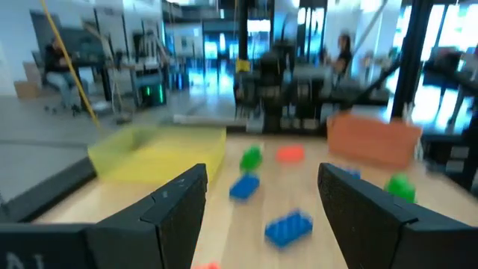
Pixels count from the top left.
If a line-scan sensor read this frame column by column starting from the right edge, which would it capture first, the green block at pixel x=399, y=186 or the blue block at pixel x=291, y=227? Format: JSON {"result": "the green block"}
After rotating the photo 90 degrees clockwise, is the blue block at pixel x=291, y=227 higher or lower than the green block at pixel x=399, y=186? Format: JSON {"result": "higher"}
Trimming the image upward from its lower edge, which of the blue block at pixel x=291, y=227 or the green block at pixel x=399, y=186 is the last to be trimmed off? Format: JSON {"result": "the green block"}
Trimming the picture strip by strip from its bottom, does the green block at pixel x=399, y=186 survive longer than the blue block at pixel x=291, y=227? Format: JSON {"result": "yes"}
